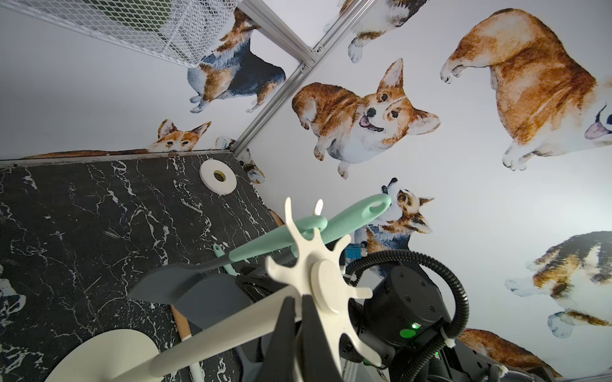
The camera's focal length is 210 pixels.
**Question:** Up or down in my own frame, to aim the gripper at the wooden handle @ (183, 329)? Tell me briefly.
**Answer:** It's down in the gripper's frame.

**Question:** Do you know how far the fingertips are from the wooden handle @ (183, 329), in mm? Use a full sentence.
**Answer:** From the fingertips, the distance to the wooden handle @ (183, 329) comes to 407 millimeters.

